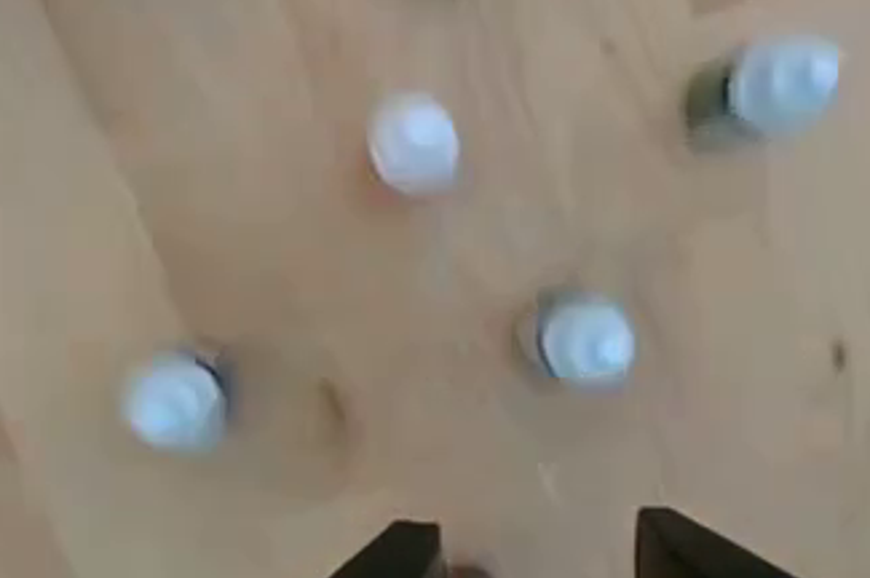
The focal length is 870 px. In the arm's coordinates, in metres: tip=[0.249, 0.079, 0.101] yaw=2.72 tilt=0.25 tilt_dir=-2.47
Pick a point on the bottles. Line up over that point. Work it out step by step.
Bottles: at (584, 343)
Going straight down, the gripper lands at: (448, 406)
Error right in the picture: about 0.025 m
Error up in the picture: about 0.019 m
Picture right, in the arm's axes = (cos(yaw), sin(yaw)) = (cos(2.72), sin(2.72)) = (-0.912, 0.409)
Picture up, in the arm's axes = (-sin(yaw), cos(yaw)) = (-0.409, -0.912)
Move = error right * picture right + error up * picture up = 0.025 * (-0.912, 0.409) + 0.019 * (-0.409, -0.912) = (-0.031, -0.007) m
New position = tip + move = (0.249, 0.079) + (-0.031, -0.007) = (0.218, 0.072) m
Distance to move = sqrt((-0.031)^2 + (-0.007)^2) = 0.032 m
Lined up before the move (within 0.02 m)? 0.032 >= 0.02, so no
